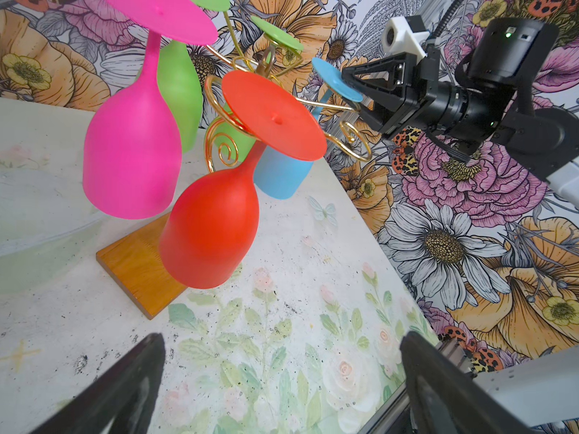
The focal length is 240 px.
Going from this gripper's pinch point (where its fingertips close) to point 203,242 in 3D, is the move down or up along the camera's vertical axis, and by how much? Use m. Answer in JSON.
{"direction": "up", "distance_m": 0.029}

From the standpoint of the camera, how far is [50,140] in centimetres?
42.1

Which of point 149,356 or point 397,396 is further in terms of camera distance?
point 397,396

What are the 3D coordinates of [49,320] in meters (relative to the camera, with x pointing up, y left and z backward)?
(-0.120, 0.298, -0.299)

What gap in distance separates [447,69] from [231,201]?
30.85 inches

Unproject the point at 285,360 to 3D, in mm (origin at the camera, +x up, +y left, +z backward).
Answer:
(-230, 8, -427)

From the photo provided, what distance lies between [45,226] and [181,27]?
1.218 ft

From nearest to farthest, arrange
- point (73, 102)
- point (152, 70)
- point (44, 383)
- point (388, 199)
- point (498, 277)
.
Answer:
point (152, 70) → point (44, 383) → point (73, 102) → point (498, 277) → point (388, 199)

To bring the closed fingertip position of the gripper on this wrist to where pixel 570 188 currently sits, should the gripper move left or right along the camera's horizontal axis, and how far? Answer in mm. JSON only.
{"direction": "right", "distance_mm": 305}

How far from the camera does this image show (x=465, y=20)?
2.092 ft

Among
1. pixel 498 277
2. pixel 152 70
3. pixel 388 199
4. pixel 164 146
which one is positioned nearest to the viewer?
pixel 152 70

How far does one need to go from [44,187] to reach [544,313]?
102.5cm

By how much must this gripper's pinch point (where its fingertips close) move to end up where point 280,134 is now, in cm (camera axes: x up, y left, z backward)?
(9.4, 0.3, -5.0)

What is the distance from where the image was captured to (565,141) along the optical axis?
0.846 feet

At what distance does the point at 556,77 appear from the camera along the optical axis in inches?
20.97

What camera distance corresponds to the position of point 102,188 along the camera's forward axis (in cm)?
21.1

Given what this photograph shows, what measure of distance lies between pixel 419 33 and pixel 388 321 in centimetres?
55.6

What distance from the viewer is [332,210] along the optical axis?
75.4 cm

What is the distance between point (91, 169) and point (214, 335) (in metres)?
0.285

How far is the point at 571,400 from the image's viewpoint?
0.333 meters

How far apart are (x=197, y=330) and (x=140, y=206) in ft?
0.753

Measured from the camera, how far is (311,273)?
567 mm

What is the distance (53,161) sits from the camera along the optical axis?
0.404 m

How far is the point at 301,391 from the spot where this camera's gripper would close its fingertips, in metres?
0.388

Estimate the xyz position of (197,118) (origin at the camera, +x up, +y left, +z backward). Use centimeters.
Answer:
(11.6, 11.6, -30.2)

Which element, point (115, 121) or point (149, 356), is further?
point (115, 121)

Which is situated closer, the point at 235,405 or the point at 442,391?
the point at 442,391
